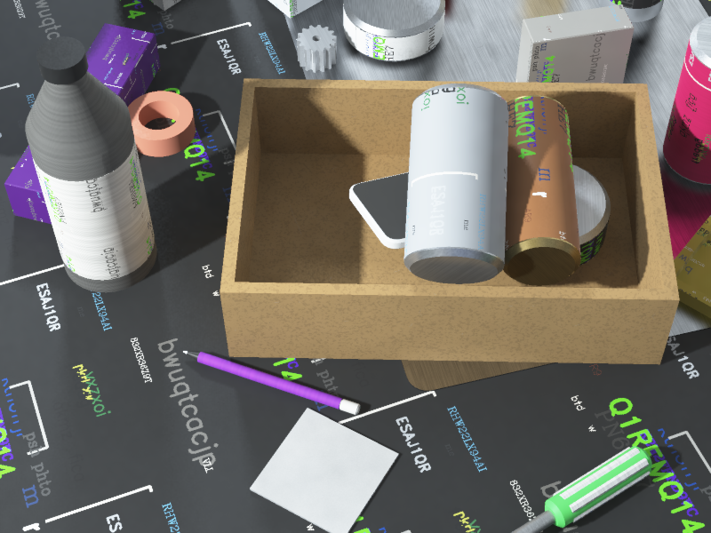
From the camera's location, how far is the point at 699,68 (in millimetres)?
956

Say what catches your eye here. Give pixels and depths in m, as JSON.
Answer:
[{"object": "can", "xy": [457, 185], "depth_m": 0.869}]

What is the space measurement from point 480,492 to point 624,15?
39.4 centimetres

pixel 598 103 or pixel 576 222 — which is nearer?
pixel 576 222

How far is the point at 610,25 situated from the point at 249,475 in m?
0.439

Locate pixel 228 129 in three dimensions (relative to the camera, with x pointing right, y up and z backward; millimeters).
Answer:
(-102, 110, -1079)

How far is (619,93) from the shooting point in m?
0.995

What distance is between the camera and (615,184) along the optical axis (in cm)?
103.3

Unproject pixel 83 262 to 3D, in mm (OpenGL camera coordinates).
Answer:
(-192, 3, -953)

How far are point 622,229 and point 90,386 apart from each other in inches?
15.98

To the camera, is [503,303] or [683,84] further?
[683,84]

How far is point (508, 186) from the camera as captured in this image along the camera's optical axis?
91.6 centimetres

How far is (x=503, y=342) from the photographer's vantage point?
0.918 m

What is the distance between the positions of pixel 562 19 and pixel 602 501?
38.0cm

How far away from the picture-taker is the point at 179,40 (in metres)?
1.143

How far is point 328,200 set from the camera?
1.026 m

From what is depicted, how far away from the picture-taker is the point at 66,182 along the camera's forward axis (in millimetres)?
885

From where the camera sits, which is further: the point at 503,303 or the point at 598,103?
the point at 598,103
